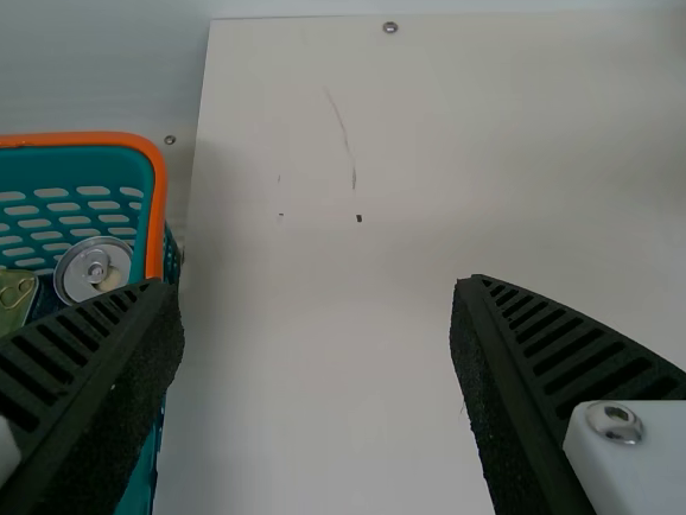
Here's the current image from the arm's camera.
- Which one's nearer, the silver can at [93, 268] or the green can at [1, 305]?
= silver can
- Which one's nearer, pixel [150, 343] or pixel [126, 107]?
= pixel [150, 343]
- Which one's nearer, pixel [643, 89] or pixel [323, 358]?
= pixel [323, 358]
- Which one's nearer, pixel [389, 91] or pixel [548, 230]?
= pixel [548, 230]
